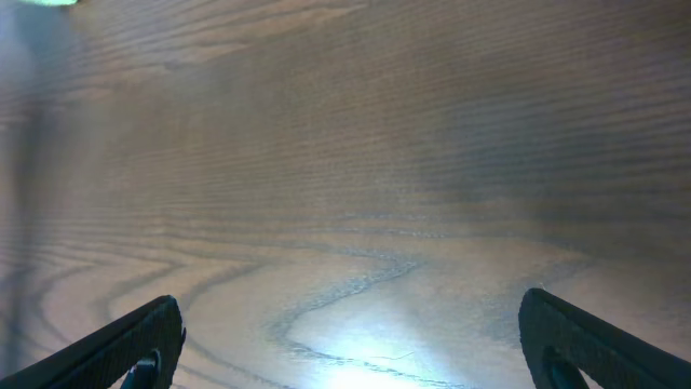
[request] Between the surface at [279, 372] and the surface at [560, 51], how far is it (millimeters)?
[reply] 254mm
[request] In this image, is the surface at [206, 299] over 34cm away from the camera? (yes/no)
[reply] No
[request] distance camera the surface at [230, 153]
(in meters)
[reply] 0.278m
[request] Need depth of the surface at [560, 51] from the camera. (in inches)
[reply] 7.4in
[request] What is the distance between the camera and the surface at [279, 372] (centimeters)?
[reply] 22.7cm
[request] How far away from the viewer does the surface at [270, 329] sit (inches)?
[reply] 9.3in
